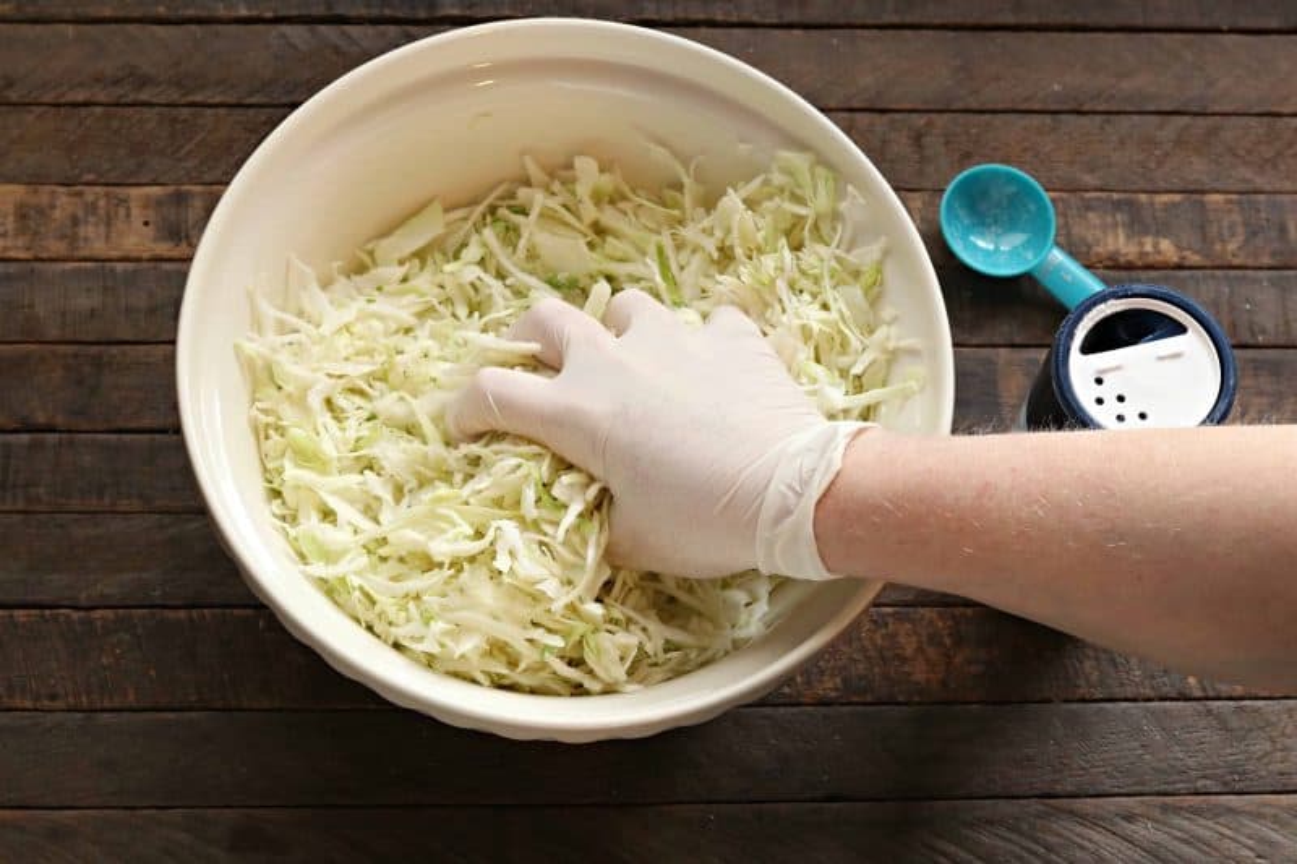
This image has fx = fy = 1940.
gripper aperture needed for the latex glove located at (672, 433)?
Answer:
Around 10.3 cm
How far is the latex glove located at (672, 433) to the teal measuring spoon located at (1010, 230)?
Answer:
Around 26.3 cm
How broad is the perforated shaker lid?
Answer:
Around 7.5 cm
